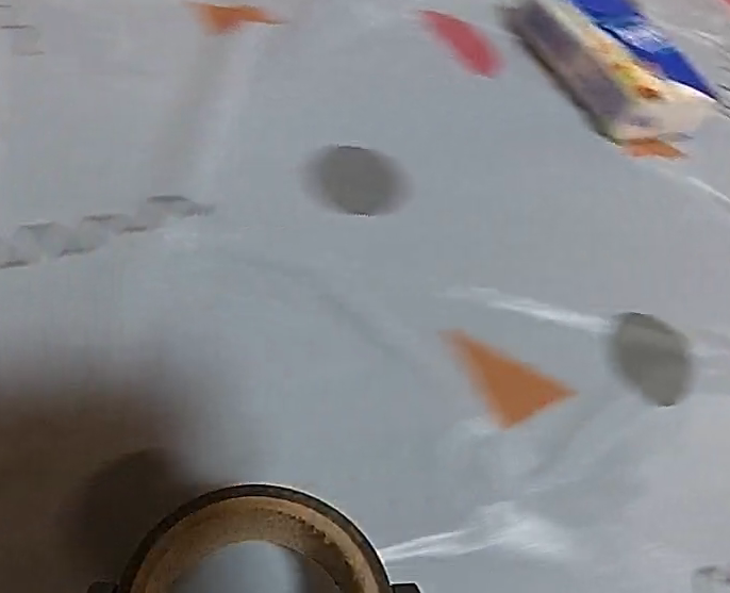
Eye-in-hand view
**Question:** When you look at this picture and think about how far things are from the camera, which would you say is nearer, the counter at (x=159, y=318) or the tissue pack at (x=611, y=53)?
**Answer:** counter

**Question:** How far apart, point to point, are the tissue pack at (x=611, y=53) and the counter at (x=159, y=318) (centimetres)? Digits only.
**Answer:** 18.5

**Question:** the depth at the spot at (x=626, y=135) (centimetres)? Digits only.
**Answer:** 22.7

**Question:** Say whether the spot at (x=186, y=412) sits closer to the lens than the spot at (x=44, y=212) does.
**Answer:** yes

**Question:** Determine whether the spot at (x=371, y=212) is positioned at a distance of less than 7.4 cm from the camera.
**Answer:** no

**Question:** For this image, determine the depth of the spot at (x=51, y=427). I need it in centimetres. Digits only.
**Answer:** 13.2

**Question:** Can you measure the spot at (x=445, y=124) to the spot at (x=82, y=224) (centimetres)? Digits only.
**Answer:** 11.9

